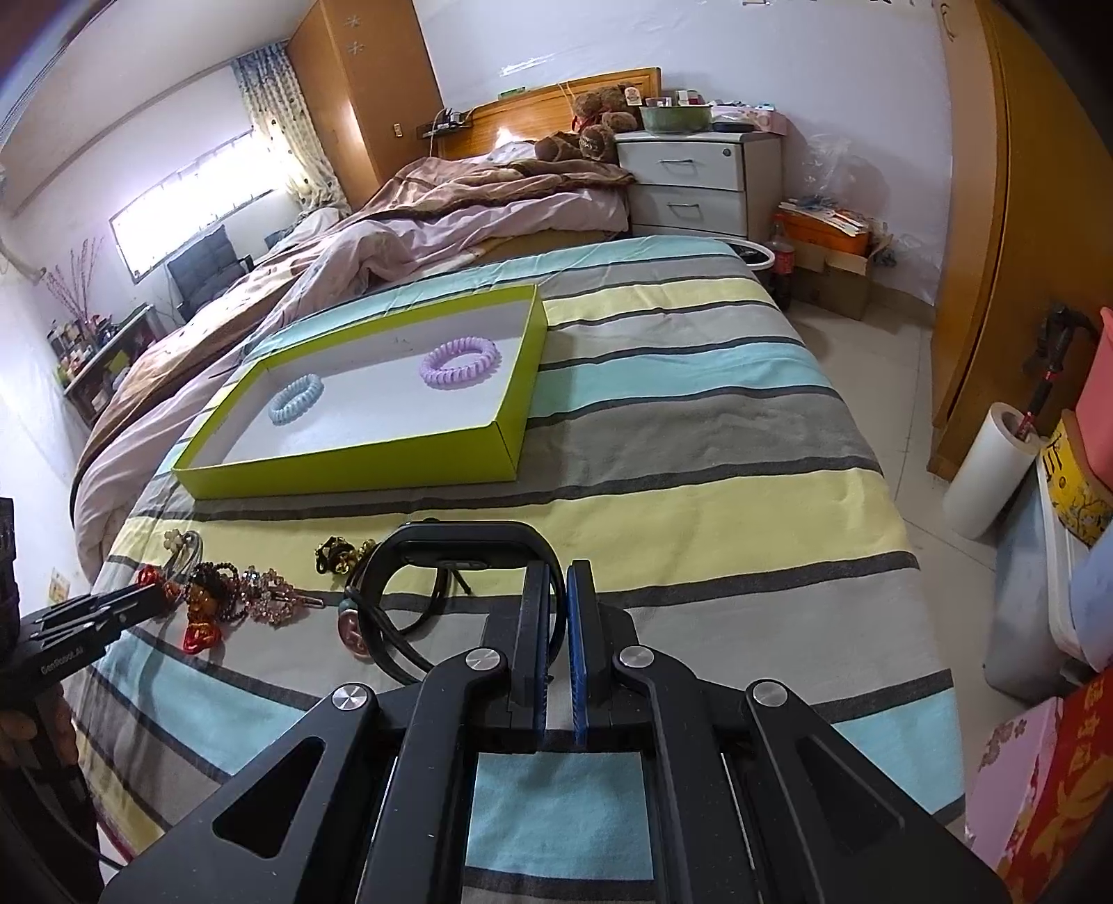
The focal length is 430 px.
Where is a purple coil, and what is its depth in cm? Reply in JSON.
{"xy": [435, 375], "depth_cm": 26.3}
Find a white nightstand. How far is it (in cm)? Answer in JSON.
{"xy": [705, 183], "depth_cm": 93.9}
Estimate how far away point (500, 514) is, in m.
0.186
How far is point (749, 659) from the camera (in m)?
0.119
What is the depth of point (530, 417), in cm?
22.8
